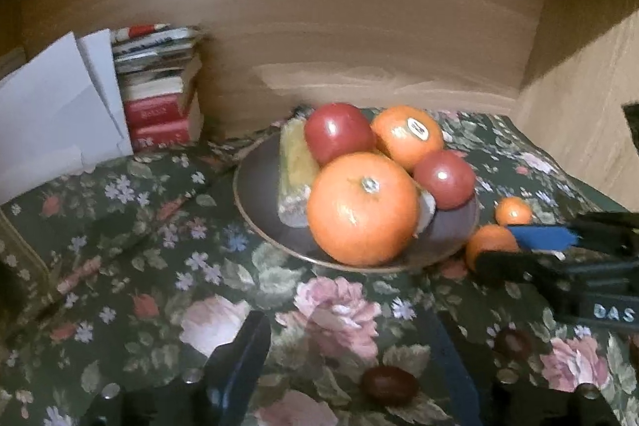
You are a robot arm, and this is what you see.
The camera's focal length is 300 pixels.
- Sorting the small dark brown oval fruit at 387,385 and the orange at 363,206 by pixel row counted from the top, smallest first, which ends up first in the list: the orange at 363,206 or the small dark brown oval fruit at 387,385?
- the orange
- Is a small cleared corner of the counter enough for the small dark brown oval fruit at 387,385 if it's enough for the orange at 363,206?
- yes
- Suppose the robot's fingers can barely span the small dark brown oval fruit at 387,385. Would they span the orange at 363,206?
- no
